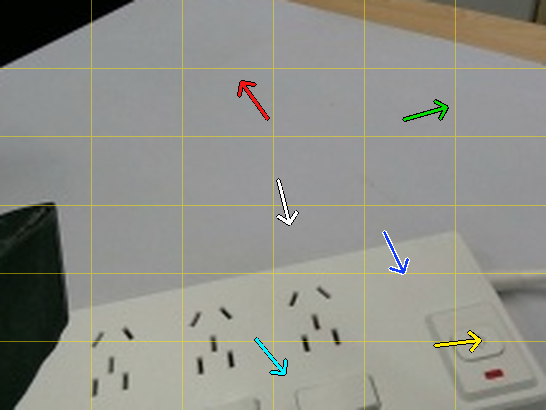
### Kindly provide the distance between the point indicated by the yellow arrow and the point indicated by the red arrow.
about 284 mm

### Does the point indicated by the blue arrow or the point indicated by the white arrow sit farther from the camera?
the point indicated by the white arrow

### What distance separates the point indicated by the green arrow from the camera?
about 374 mm

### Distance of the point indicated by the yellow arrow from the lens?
about 216 mm

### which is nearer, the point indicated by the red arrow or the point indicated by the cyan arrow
the point indicated by the cyan arrow

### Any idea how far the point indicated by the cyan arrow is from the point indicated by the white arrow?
about 109 mm

